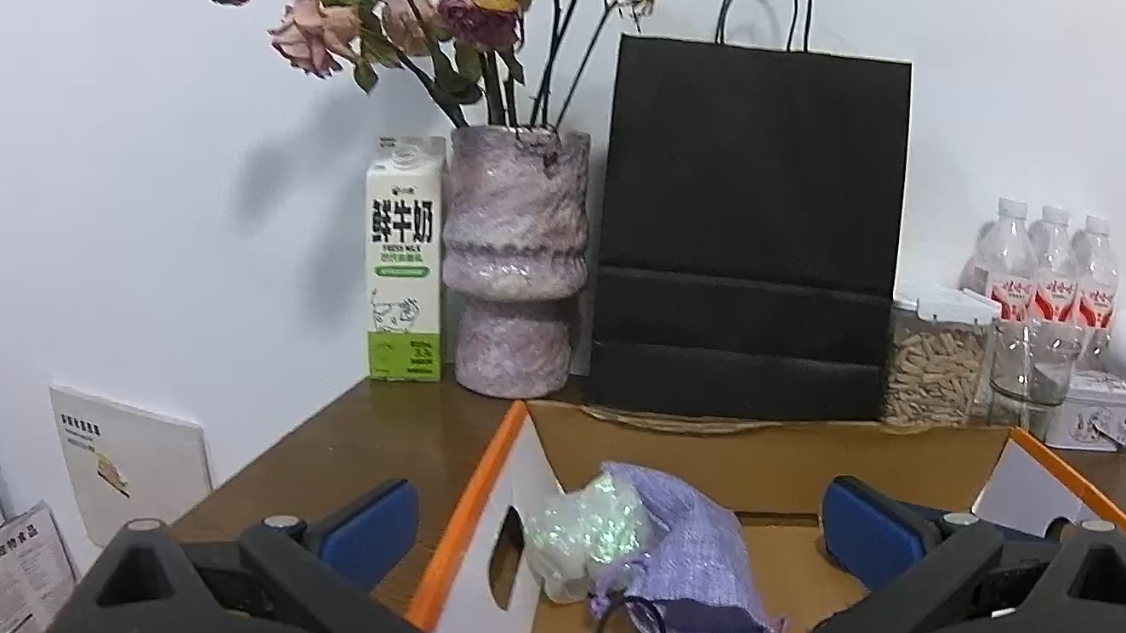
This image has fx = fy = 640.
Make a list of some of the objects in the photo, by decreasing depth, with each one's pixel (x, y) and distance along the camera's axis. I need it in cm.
- clear plastic bottle: [1004, 258]; 56.5 cm
- clear plastic bottle: [1056, 275]; 55.7 cm
- milk carton: [404, 185]; 55.6 cm
- clear plastic bottle: [1098, 275]; 55.5 cm
- marbled ceramic vase: [516, 229]; 52.6 cm
- clear plastic food container: [940, 339]; 52.2 cm

